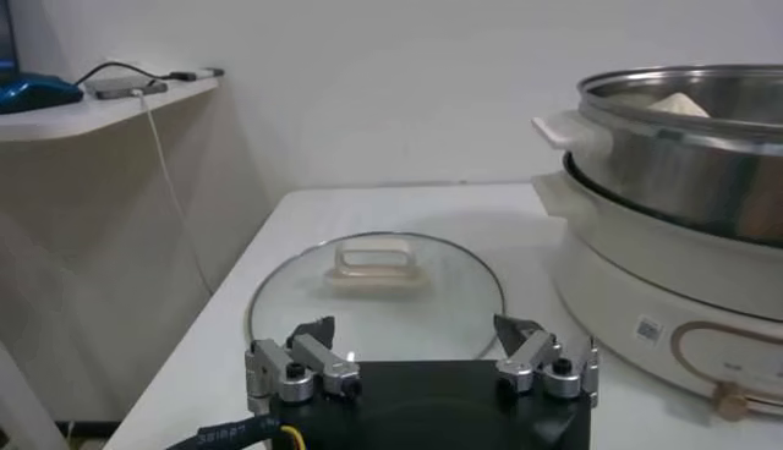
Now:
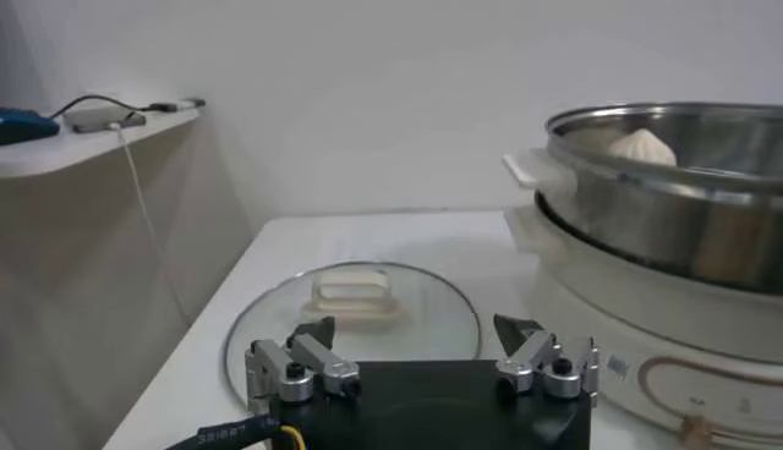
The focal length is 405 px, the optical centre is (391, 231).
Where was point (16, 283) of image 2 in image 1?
[45, 253]
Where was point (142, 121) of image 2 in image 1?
[163, 89]
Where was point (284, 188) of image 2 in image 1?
[303, 160]
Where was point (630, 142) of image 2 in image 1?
[665, 106]
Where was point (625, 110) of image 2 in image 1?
[662, 74]
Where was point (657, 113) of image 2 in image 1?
[695, 76]
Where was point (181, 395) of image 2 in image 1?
[208, 355]
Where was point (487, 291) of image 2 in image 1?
[510, 261]
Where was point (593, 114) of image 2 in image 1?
[629, 77]
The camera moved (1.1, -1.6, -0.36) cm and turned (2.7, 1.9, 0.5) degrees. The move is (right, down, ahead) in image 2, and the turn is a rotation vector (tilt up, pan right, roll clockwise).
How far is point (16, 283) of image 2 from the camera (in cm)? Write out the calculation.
Same point in image 1: (45, 253)
Lens distortion: small
Corrected for the turn = (45, 253) rotated by (-2.7, -1.9, -0.5) degrees = (20, 276)
Parallax in y = 276 - 283 = -7 px, too small to triangulate
Depth ≈ 86.8 cm
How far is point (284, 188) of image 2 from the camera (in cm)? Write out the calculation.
Same point in image 1: (303, 160)
Lens distortion: small
Corrected for the turn = (303, 160) rotated by (-2.7, -1.9, -0.5) degrees = (289, 180)
Parallax in y = 180 - 188 = -8 px, too small to triangulate
Depth ≈ 76.0 cm
